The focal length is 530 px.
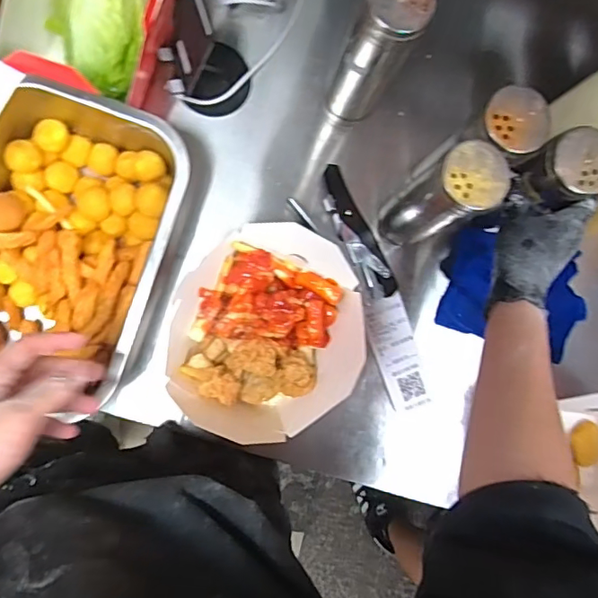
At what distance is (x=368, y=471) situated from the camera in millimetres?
623

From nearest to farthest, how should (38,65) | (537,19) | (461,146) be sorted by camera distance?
(461,146) → (38,65) → (537,19)

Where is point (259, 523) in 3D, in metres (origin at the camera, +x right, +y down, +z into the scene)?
(-0.030, 0.170, 0.399)

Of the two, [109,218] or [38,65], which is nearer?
[38,65]

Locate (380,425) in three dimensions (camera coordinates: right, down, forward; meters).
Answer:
(0.097, 0.151, 0.629)

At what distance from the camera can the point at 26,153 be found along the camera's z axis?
0.55 metres

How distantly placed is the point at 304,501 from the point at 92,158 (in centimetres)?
108.7

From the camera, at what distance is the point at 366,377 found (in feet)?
2.10

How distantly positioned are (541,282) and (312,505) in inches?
42.67

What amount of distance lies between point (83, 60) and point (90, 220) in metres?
0.17

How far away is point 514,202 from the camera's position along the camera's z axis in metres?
0.51

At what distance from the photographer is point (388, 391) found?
0.63 meters

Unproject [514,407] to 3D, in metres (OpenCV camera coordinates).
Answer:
(0.176, 0.089, 0.431)

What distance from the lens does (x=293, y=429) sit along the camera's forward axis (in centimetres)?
54.7

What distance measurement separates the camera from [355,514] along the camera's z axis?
141.2cm

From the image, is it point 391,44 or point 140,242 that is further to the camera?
point 140,242

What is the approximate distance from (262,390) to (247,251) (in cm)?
15.2

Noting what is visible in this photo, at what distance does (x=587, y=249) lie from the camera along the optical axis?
872 mm

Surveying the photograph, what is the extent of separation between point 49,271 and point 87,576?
334mm

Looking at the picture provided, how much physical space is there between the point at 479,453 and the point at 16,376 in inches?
14.16

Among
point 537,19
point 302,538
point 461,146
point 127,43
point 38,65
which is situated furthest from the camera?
point 302,538

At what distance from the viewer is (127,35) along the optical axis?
565 mm

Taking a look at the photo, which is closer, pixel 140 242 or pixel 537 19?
pixel 140 242
